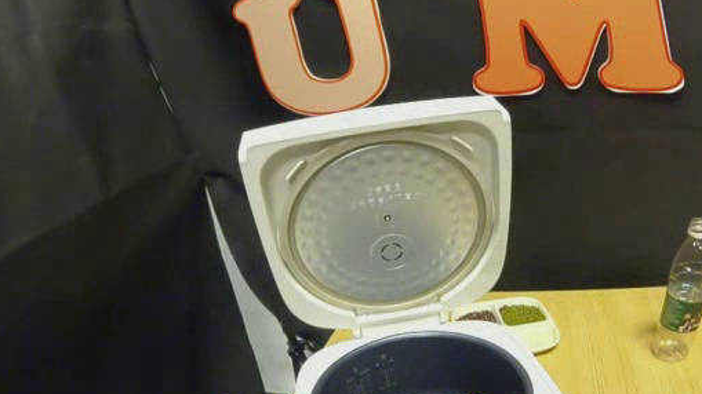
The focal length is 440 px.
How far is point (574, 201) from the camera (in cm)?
65.8
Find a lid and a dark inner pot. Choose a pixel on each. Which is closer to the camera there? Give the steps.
Lid: pixel (378, 182), depth ≈ 38.0 cm
Dark inner pot: pixel (385, 393), depth ≈ 48.4 cm
Comparison: 38.0 < 48.4
Answer: lid
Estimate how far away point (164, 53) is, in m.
0.88
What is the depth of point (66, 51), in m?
0.66
